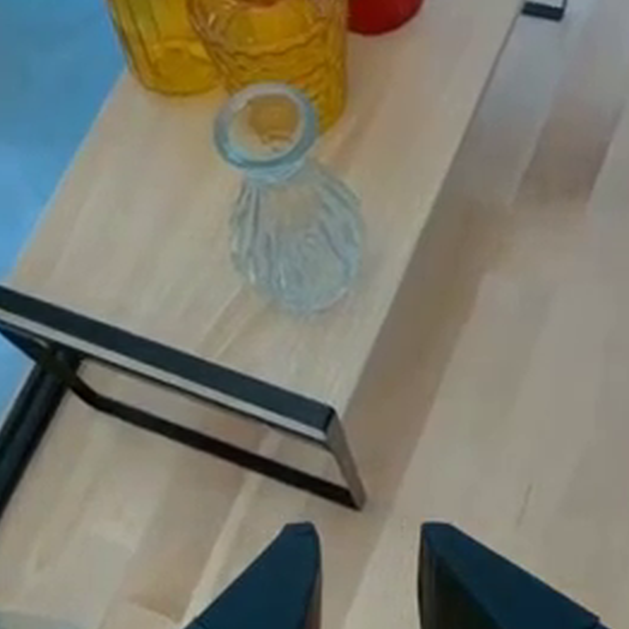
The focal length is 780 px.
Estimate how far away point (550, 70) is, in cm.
56.4
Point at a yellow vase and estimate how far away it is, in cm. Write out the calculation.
Location: (272, 22)
Edges: (210, 54), (344, 54)
Size in pixels = 344 - 210 = 134 px
Physical size ≈ 6.3 cm
Depth = focal length · physical size / size in pixels = 780 · 6.3 / 134 = 36.7 cm
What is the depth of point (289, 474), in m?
0.496
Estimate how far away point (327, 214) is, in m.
0.312
